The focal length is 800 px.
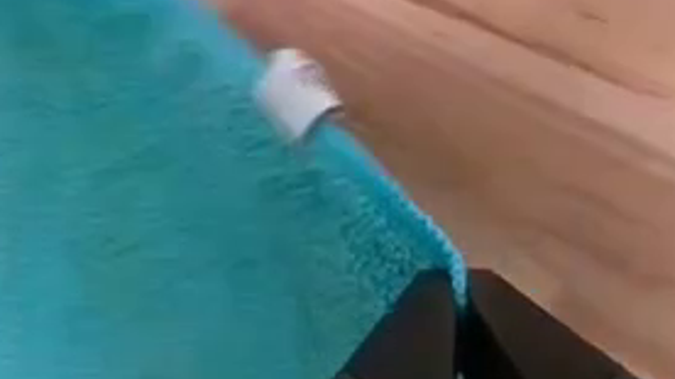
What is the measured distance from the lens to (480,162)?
0.199 metres

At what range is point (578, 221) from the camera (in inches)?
7.43

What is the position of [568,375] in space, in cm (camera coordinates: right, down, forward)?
(2.1, 1.7, 7.2)

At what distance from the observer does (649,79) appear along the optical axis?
0.188m

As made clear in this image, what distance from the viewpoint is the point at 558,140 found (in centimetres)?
19.3

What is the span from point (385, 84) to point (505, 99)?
0.032 m

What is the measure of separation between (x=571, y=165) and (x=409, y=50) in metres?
0.053

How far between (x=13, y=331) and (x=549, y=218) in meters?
0.146

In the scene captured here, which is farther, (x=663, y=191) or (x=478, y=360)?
(x=663, y=191)

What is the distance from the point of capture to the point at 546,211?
19.2 centimetres

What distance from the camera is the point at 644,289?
0.181 metres

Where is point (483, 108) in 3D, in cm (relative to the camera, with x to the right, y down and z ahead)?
(3.8, -2.1, 20.1)

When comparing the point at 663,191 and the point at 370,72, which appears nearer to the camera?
the point at 663,191

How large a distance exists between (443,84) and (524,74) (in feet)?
0.069

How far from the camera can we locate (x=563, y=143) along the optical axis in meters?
0.193

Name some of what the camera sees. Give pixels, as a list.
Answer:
- small white tag (297, 94)

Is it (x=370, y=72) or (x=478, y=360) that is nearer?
(x=478, y=360)

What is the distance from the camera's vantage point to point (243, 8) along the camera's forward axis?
0.230 meters
